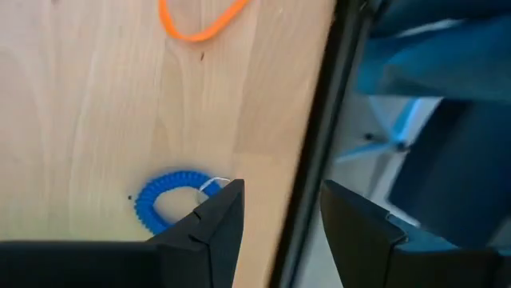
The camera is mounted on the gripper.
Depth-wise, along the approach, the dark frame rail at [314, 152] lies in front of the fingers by 2.8 inches.
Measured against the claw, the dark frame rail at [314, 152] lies right.
